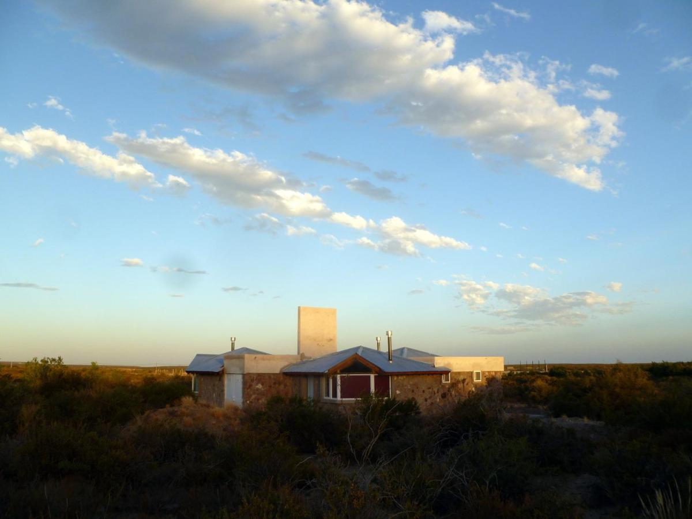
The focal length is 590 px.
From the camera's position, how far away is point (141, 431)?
1317cm

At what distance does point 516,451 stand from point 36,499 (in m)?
7.72

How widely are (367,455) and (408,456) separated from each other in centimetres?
106

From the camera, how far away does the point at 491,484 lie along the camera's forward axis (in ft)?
31.8

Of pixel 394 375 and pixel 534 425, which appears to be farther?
pixel 394 375

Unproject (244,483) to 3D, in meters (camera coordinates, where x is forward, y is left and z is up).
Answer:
(9.69, 1.68, -3.69)

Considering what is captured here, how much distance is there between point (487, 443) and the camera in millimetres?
10914

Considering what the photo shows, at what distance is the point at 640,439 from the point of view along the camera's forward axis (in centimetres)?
1274

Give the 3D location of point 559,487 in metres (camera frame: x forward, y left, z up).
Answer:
(10.98, -3.99, -4.26)

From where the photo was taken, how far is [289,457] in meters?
11.2

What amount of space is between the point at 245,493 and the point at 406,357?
2330 centimetres

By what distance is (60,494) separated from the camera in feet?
28.3

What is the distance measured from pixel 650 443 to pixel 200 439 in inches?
371

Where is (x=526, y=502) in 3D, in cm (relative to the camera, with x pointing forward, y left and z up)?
(836, -256, -346)

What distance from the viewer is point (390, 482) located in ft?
27.1

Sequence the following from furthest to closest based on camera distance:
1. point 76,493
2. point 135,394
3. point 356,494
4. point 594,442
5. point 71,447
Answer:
point 135,394
point 594,442
point 71,447
point 76,493
point 356,494

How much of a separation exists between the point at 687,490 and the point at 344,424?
33.0ft

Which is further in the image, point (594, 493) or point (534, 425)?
point (534, 425)

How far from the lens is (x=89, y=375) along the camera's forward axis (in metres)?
28.9

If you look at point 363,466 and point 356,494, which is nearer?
point 356,494

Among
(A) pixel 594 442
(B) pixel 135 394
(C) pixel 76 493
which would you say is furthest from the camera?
(B) pixel 135 394

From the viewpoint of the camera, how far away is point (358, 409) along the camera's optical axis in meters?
16.7

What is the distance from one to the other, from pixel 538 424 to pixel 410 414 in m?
4.15
